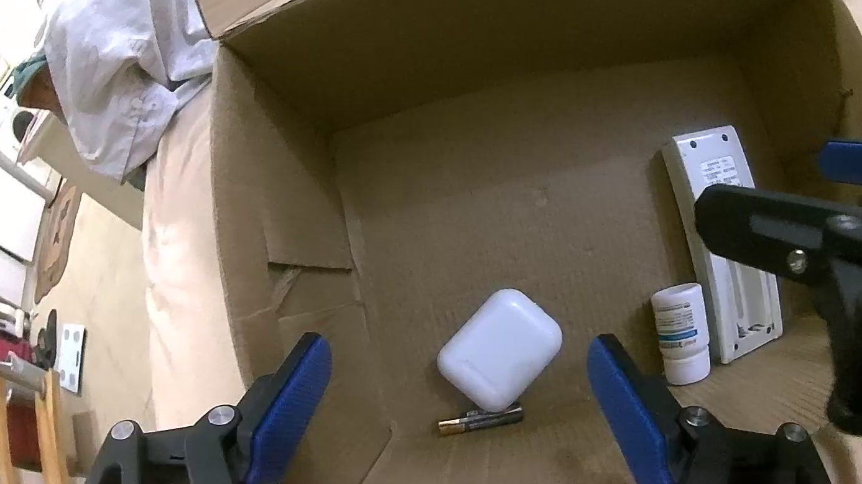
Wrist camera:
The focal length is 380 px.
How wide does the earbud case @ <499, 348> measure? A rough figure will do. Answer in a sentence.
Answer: In reality, the earbud case @ <499, 348> is 5 cm wide.
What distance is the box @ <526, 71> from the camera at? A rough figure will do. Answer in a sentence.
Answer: Measured from the camera, the box @ <526, 71> is 19 cm away.
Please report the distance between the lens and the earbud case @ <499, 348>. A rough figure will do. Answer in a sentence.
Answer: Looking through the camera, the earbud case @ <499, 348> is about 17 cm away.
